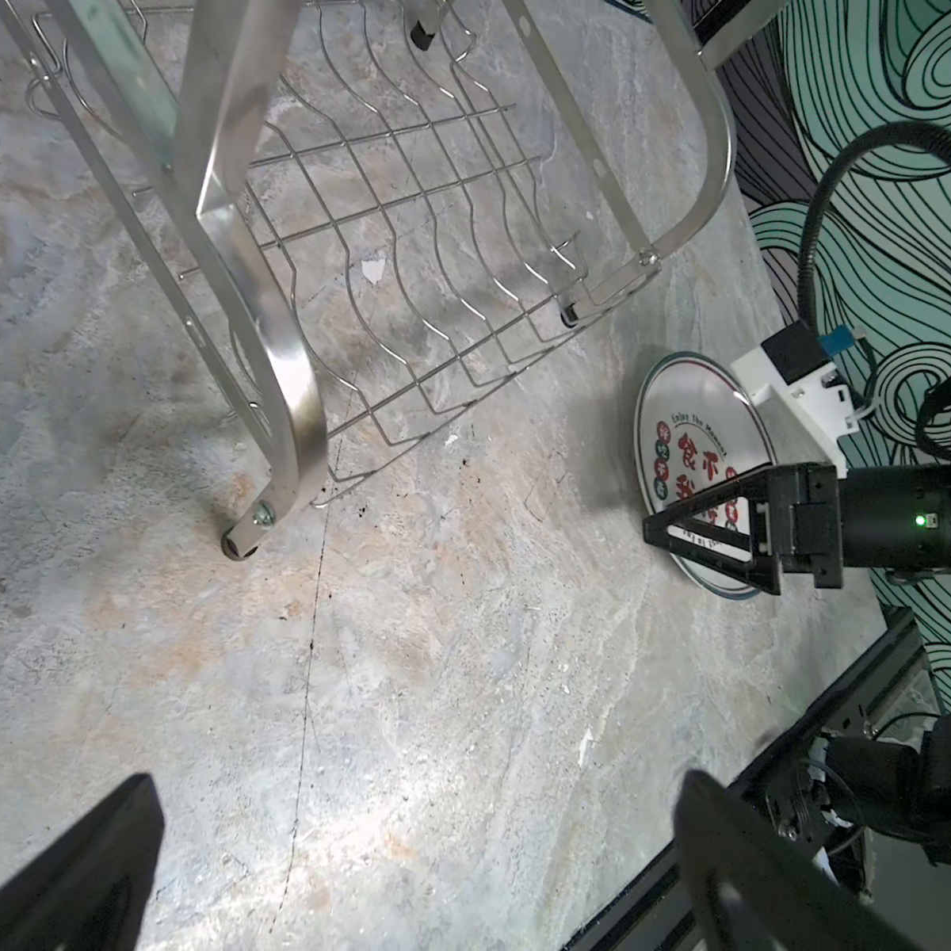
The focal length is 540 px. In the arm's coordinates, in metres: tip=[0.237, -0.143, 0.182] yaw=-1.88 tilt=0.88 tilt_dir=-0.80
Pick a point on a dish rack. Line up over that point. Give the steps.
Dish rack: at (362, 269)
Spot straight below the gripper: (221, 711)
Error right in the picture ≈ 0.062 m
Error up in the picture ≈ 0.240 m
Picture right, in the arm's axes = (cos(yaw), sin(yaw)) = (cos(-1.88), sin(-1.88)) = (-0.304, -0.953)
Picture up, in the arm's axes = (-sin(yaw), cos(yaw)) = (0.953, -0.304)
Move = error right × picture right + error up × picture up = 0.062 × (-0.304, -0.953) + 0.240 × (0.953, -0.304) = (0.210, -0.132) m
Target = tip + move = (0.237, -0.143) + (0.210, -0.132) = (0.447, -0.275) m
Distance to move = √(0.210² + (-0.132)²) = 0.248 m
Already lined up (within 0.02 m)? 0.248 ≥ 0.02, so no
